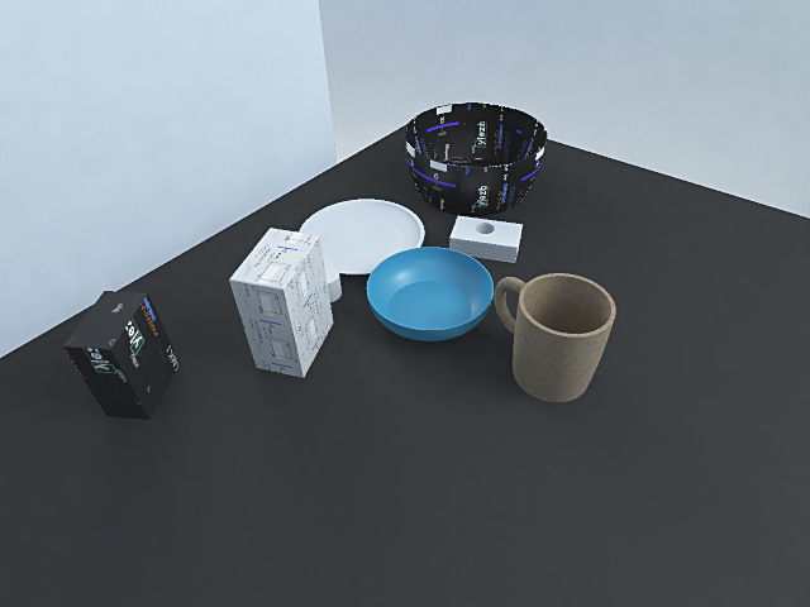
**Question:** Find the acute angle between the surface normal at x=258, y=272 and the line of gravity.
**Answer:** 0 deg

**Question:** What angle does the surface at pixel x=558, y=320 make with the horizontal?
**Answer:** 87 deg

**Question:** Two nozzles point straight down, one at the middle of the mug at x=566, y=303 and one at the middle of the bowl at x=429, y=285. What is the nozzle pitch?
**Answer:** 0.126 metres

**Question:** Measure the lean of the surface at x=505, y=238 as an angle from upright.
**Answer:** 89 deg

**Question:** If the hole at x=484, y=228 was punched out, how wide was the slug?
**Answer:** 0.021 metres

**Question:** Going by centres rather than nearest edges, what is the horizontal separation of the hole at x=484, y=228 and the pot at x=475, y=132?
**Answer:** 0.119 metres

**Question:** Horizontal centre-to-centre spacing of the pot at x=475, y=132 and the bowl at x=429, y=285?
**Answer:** 0.229 metres

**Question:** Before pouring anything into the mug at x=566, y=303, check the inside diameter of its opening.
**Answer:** 0.064 metres

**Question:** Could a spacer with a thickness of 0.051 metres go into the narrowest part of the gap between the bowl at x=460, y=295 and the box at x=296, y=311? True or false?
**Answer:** false

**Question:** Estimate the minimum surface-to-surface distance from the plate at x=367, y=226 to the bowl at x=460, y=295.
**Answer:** 0.009 metres

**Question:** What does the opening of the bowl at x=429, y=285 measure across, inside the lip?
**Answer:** 0.113 metres

